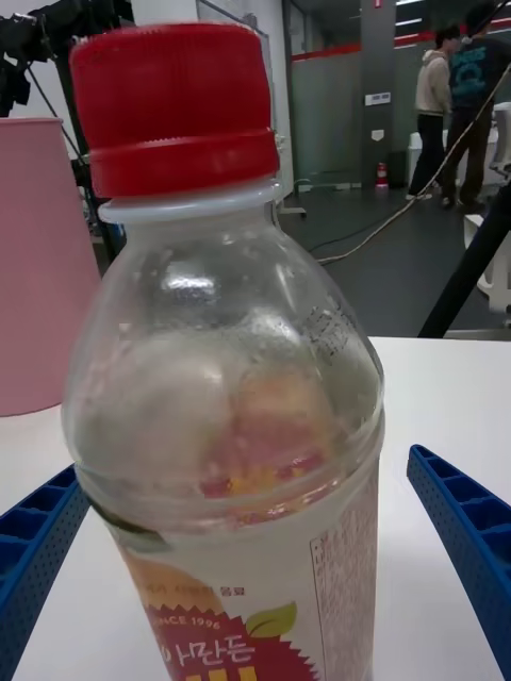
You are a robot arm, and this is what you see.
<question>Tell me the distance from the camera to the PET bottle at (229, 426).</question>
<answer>2.6 inches.</answer>
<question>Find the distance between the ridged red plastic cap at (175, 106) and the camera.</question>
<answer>2.4 inches.</answer>
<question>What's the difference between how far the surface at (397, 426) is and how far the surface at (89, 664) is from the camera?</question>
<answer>4.4 inches.</answer>
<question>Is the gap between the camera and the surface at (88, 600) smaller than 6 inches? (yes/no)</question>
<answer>No.</answer>
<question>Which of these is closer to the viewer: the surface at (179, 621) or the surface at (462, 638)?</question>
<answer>The surface at (179, 621).</answer>
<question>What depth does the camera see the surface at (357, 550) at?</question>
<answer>3.4 inches.</answer>
